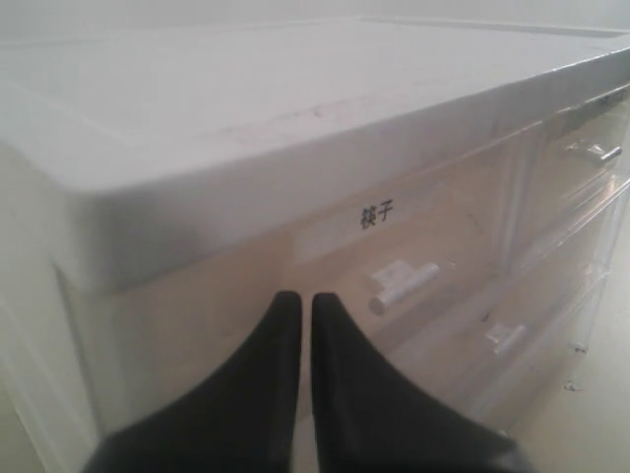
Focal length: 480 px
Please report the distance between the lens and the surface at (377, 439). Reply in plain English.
The camera is 5.7 cm from the surface at (377, 439).

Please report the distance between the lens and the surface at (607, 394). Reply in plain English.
The camera is 33.9 cm from the surface at (607, 394).

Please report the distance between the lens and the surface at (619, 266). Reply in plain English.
The camera is 48.7 cm from the surface at (619, 266).

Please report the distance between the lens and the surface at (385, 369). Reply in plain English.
The camera is 8.1 cm from the surface at (385, 369).

